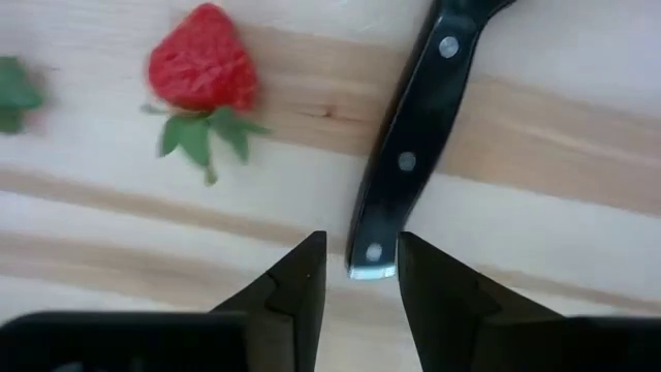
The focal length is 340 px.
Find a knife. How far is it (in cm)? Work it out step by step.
Pixel: (414, 134)
Edges: (385, 118), (444, 144)
Size in the image = sqrt((444 - 385)^2 + (144 - 118)^2) = 64 px
True size ≈ 2.2 cm
Depth = focal length * true size / size in the image = 340 * 2.2 / 64 = 11.7 cm
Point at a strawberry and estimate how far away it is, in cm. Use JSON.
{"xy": [201, 75], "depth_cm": 9.4}
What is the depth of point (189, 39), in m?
0.097
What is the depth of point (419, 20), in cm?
10.8
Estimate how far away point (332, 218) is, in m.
0.136
